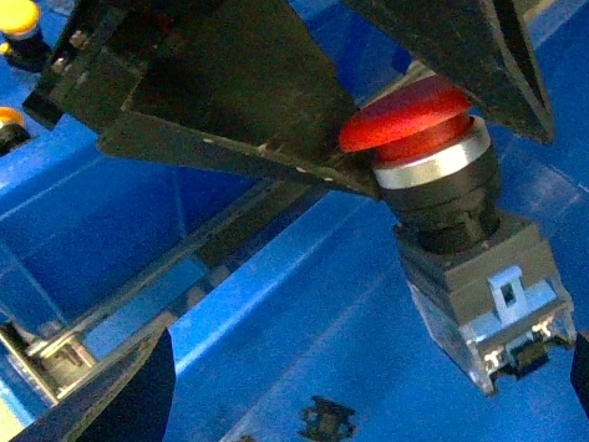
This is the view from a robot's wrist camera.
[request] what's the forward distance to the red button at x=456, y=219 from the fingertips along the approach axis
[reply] 0.027m
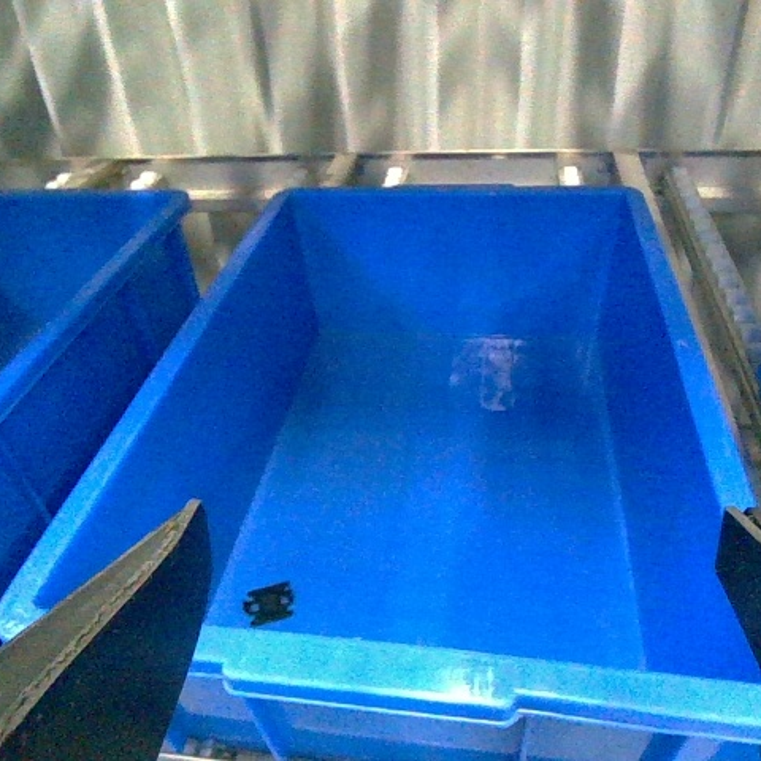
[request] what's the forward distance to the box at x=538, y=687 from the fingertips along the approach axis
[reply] 0.076m
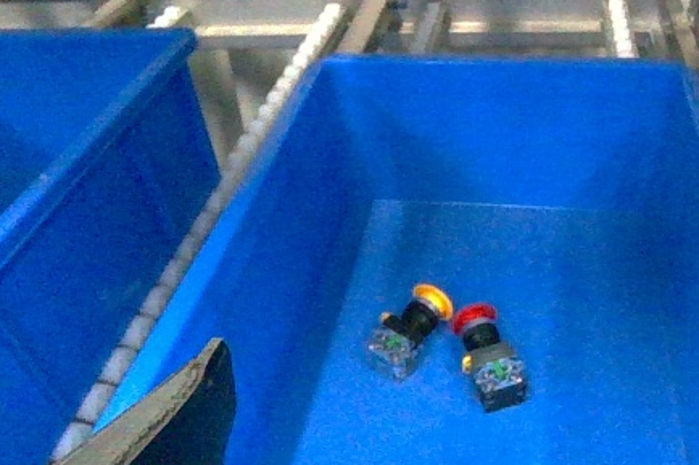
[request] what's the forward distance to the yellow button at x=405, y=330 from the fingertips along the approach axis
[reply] 0.333m
